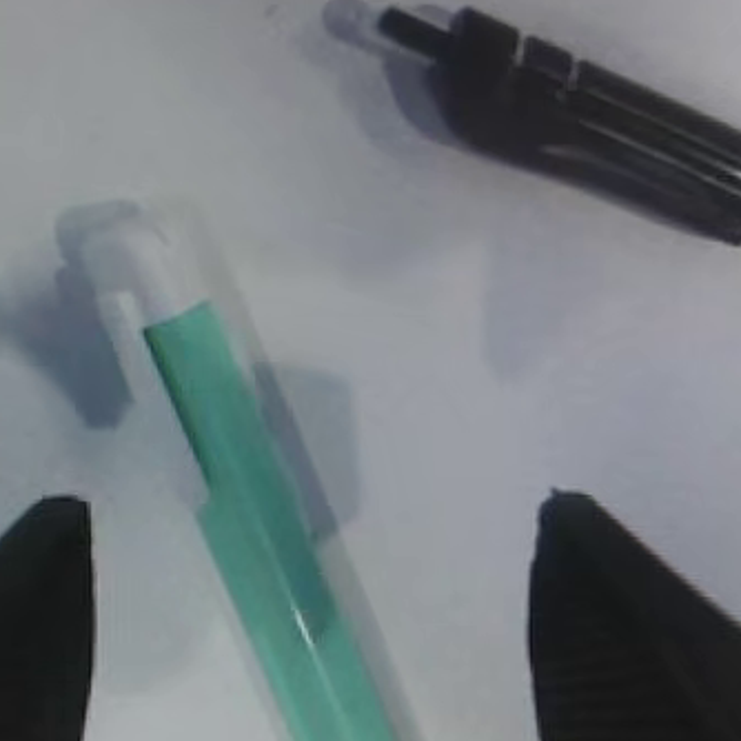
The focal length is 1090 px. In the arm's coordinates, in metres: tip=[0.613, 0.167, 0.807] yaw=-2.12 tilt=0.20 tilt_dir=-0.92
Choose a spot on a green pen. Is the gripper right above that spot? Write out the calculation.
Green pen: pixel (254, 524)
Where the gripper would land: (297, 499)
Offset right in the image ≈ -0.006 m
Offset up in the image ≈ -0.002 m
Image right, in the arm's axes = (cos(yaw), sin(yaw)) = (cos(-2.12), sin(-2.12)) = (-0.522, -0.853)
Image up, in the arm's axes = (-sin(yaw), cos(yaw)) = (0.853, -0.522)
Move = offset right × image right + offset up × image up = -0.006 × (-0.522, -0.853) + (-0.002) × (0.853, -0.522) = (0.001, 0.006) m
New position = tip + move = (0.613, 0.167) + (0.001, 0.006) = (0.614, 0.173) m
Distance to move = √(0.001² + 0.006²) = 0.006 m
Lined up (within 0.02 m)? 0.006 < 0.02, so yes
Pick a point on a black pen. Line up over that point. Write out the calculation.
Black pen: pixel (520, 100)
Where the gripper would land: (297, 499)
Offset right in the image ≈ 0.028 m
Offset up in the image ≈ 0.052 m
Image right, in the arm's axes = (cos(yaw), sin(yaw)) = (cos(-2.12), sin(-2.12)) = (-0.522, -0.853)
Image up, in the arm's axes = (-sin(yaw), cos(yaw)) = (0.853, -0.522)
Move = offset right × image right + offset up × image up = 0.028 × (-0.522, -0.853) + 0.052 × (0.853, -0.522) = (0.030, -0.051) m
New position = tip + move = (0.613, 0.167) + (0.030, -0.051) = (0.643, 0.116) m
Distance to move = √(0.030² + (-0.051)²) = 0.059 m
Already lined up (within 0.02 m)? 0.059 ≥ 0.02, so no
